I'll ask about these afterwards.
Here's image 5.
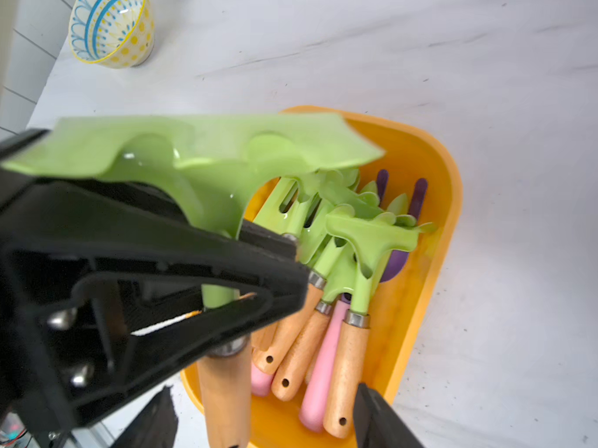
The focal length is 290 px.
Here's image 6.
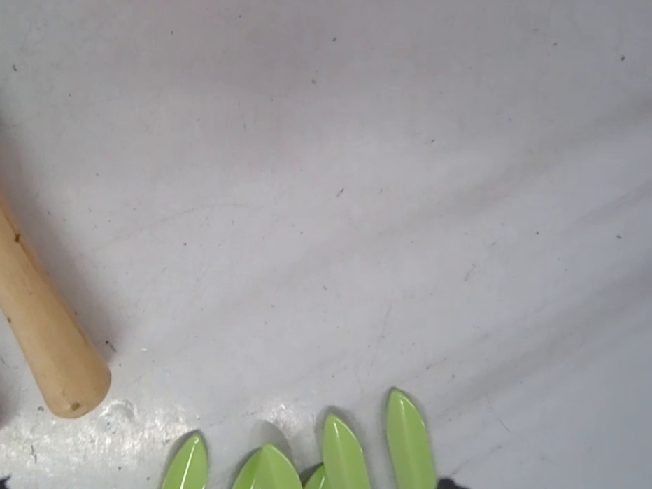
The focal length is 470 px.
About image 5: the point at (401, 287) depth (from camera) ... 25.8 cm
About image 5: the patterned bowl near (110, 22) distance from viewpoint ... 39.0 cm
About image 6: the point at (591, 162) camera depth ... 19.4 cm
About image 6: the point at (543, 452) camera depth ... 21.8 cm
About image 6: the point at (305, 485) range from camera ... 19.0 cm
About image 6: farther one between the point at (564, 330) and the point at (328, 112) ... the point at (564, 330)
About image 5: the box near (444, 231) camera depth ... 20.4 cm
